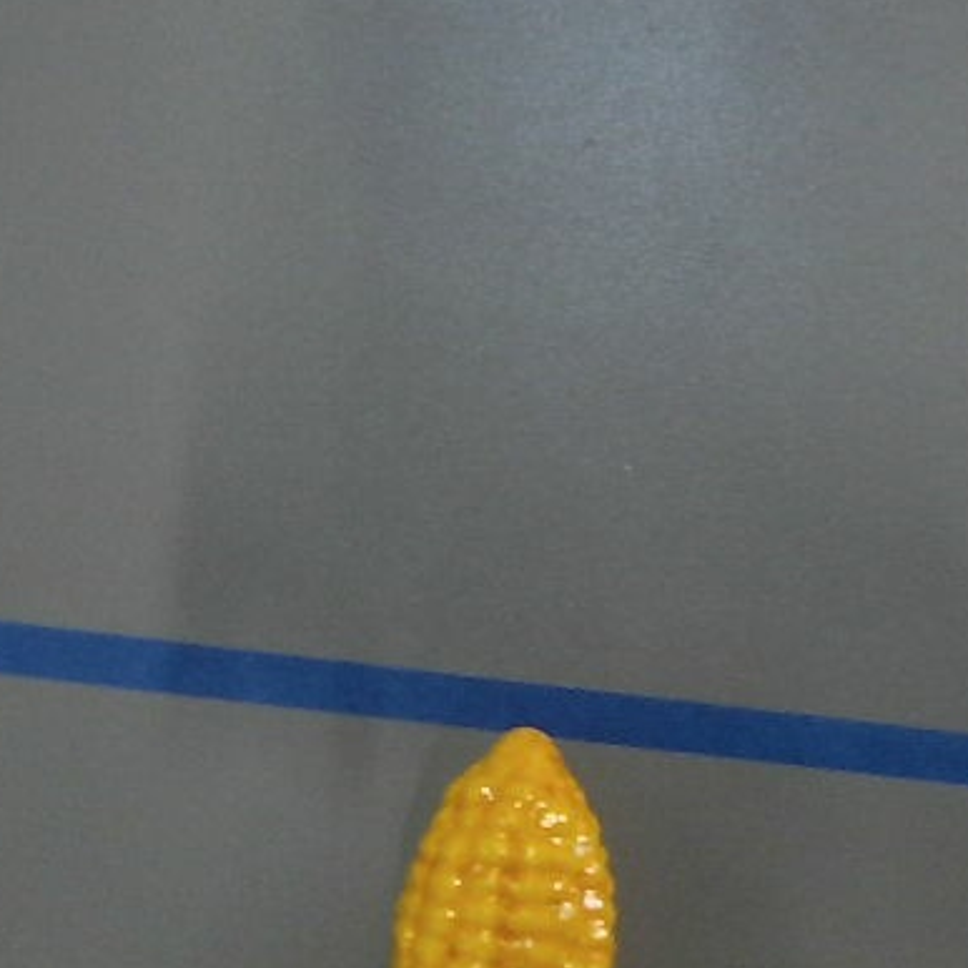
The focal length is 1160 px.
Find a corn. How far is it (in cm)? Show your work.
Pixel: (505, 909)
Edge pixels: (410, 877), (610, 877)
Size in pixels = 610 - 410 = 200 px
Physical size ≈ 3.4 cm
Distance = focal length × physical size / size in pixels = 1160 × 3.4 / 200 = 19.7 cm
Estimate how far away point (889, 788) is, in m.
0.226
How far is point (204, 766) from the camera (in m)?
0.222
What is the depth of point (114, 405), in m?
0.235
